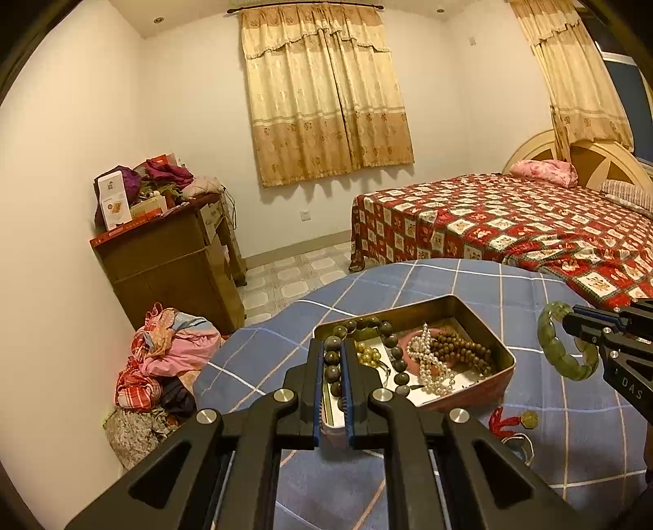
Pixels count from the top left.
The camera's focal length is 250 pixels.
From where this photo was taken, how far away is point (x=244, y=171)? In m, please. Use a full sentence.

Measured from the camera, point (x=244, y=171) is 1.997 m away.

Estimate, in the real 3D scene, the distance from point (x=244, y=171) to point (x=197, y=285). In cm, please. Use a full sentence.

The distance of point (x=244, y=171) from point (x=197, y=285) is about 134.9 cm.

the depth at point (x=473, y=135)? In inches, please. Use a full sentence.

The camera is separated from point (x=473, y=135) by 91.9 in.

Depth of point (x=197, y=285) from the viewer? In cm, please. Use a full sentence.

Along the camera's viewing axis, point (x=197, y=285) is 109.3 cm out.

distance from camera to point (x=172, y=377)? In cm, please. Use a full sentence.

From the lens, point (x=172, y=377) is about 86.2 cm away.

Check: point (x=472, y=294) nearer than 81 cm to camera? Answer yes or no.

Yes.

